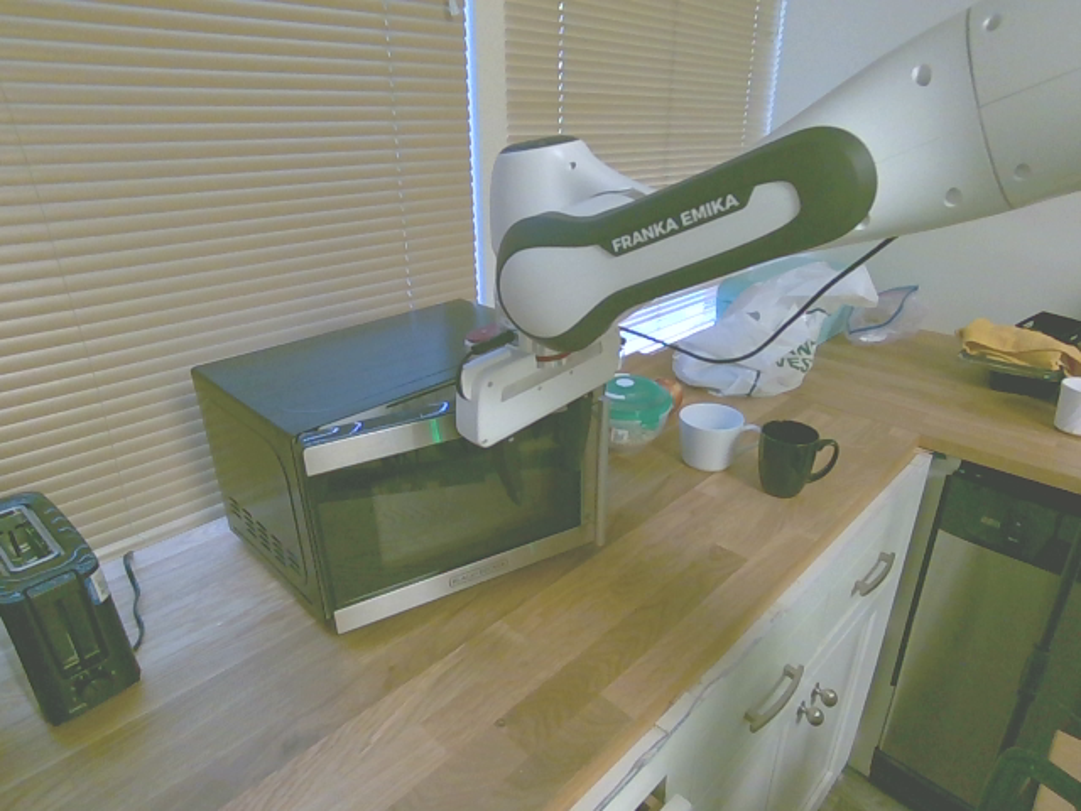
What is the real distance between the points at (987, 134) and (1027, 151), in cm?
2.0
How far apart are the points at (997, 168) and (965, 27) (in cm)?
7.2
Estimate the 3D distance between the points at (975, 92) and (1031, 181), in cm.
5.6
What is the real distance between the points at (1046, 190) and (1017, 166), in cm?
2.8
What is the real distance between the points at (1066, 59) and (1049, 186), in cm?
6.4
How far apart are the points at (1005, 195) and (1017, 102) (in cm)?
5.1
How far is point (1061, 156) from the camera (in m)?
0.331
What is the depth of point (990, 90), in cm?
33.0
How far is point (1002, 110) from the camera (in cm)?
32.9
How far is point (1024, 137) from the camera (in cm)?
33.0
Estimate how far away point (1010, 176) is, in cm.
34.6
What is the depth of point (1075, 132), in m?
0.321
